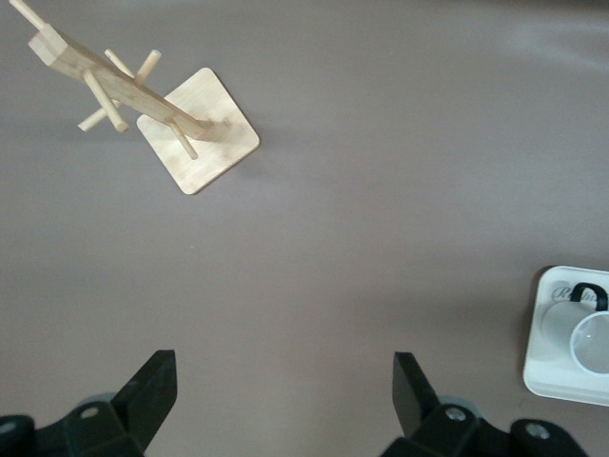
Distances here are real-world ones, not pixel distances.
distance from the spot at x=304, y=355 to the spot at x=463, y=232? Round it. around 34 cm
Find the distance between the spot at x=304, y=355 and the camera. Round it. around 65 cm
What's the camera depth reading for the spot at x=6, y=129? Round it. around 66 cm
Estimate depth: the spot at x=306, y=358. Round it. around 65 cm
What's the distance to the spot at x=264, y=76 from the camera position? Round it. around 62 cm
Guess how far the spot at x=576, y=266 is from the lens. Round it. around 60 cm
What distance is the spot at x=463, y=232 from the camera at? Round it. around 61 cm
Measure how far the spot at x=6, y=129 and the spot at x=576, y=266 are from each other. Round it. around 102 cm
